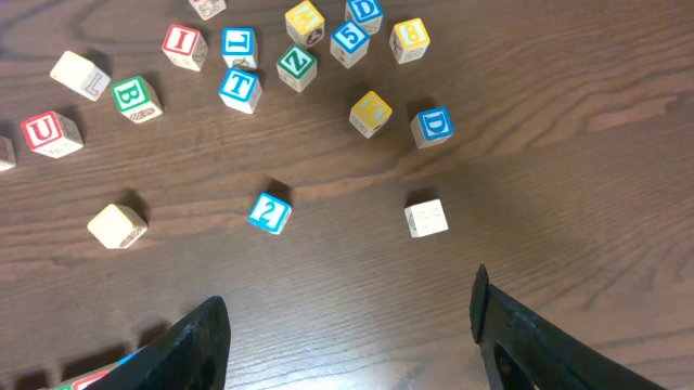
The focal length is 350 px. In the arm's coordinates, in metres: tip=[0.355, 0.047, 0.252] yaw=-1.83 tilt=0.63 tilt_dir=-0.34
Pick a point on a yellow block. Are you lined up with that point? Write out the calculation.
Yellow block: at (305, 16)
Going straight down, the gripper lands at: (328, 280)
Offset right in the picture ≈ -0.029 m
Offset up in the picture ≈ 0.262 m
Picture right, in the arm's axes = (cos(yaw), sin(yaw)) = (cos(-1.83), sin(-1.83)) = (-0.256, -0.967)
Picture up, in the arm's axes = (-sin(yaw), cos(yaw)) = (0.967, -0.256)
Move = offset right × picture right + offset up × picture up = -0.029 × (-0.256, -0.967) + 0.262 × (0.967, -0.256) = (0.261, -0.039) m
Goal = tip + move = (0.355, 0.047) + (0.261, -0.039) = (0.616, 0.008) m
Distance to move = √(0.261² + (-0.039)²) = 0.264 m
Lined up (within 0.02 m)? 0.264 ≥ 0.02, so no
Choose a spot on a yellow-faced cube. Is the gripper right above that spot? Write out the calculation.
Yellow-faced cube: at (116, 226)
Going straight down, the gripper lands at: (328, 280)
Offset right in the picture ≈ -0.191 m
Offset up in the picture ≈ 0.047 m
Picture right, in the arm's axes = (cos(yaw), sin(yaw)) = (cos(-1.83), sin(-1.83)) = (-0.256, -0.967)
Picture up, in the arm's axes = (-sin(yaw), cos(yaw)) = (0.967, -0.256)
Move = offset right × picture right + offset up × picture up = -0.191 × (-0.256, -0.967) + 0.047 × (0.967, -0.256) = (0.094, 0.173) m
Goal = tip + move = (0.355, 0.047) + (0.094, 0.173) = (0.449, 0.220) m
Distance to move = √(0.094² + 0.173²) = 0.197 m
Lined up (within 0.02 m)? 0.197 ≥ 0.02, so no
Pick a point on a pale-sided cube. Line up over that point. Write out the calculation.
Pale-sided cube: at (76, 72)
Going straight down, the gripper lands at: (328, 280)
Offset right in the picture ≈ -0.244 m
Offset up in the picture ≈ 0.193 m
Picture right, in the arm's axes = (cos(yaw), sin(yaw)) = (cos(-1.83), sin(-1.83)) = (-0.256, -0.967)
Picture up, in the arm's axes = (-sin(yaw), cos(yaw)) = (0.967, -0.256)
Move = offset right × picture right + offset up × picture up = -0.244 × (-0.256, -0.967) + 0.193 × (0.967, -0.256) = (0.249, 0.187) m
Goal = tip + move = (0.355, 0.047) + (0.249, 0.187) = (0.604, 0.234) m
Distance to move = √(0.249² + 0.187²) = 0.311 m
Lined up already (within 0.02 m)? 0.311 ≥ 0.02, so no
